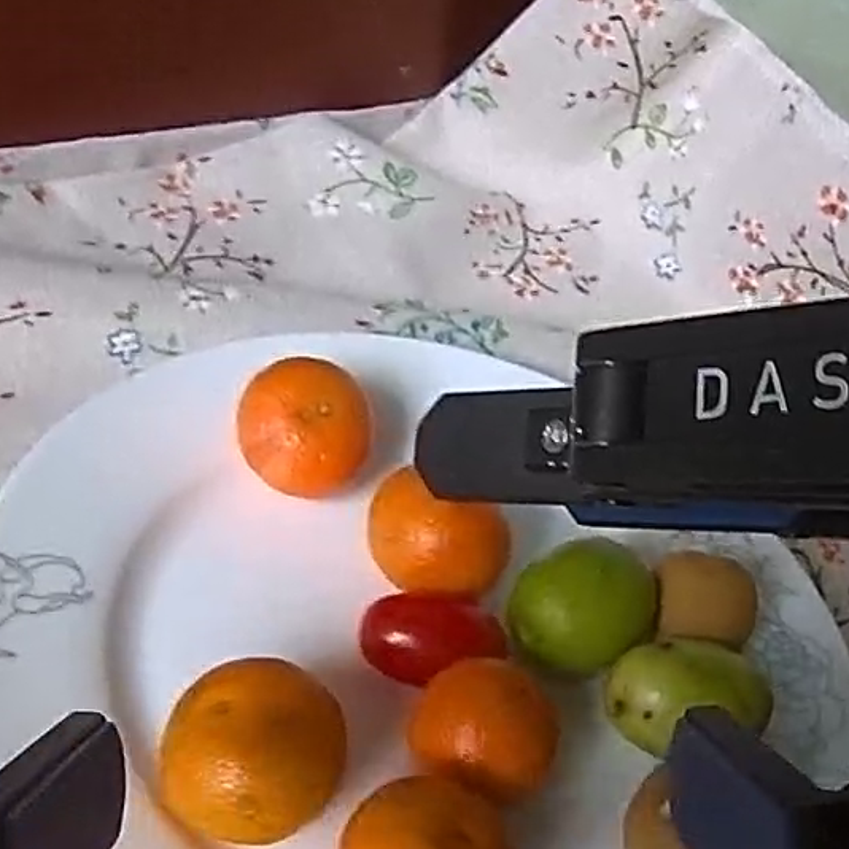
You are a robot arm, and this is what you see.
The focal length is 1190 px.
the orange at <253, 743>_width: 3.2 cm
distance from camera to the red tomato at <412, 636>: 24.3 cm
the orange at <253, 743> z-depth: 20.1 cm
the white plate at <139, 557> observed depth: 25.4 cm
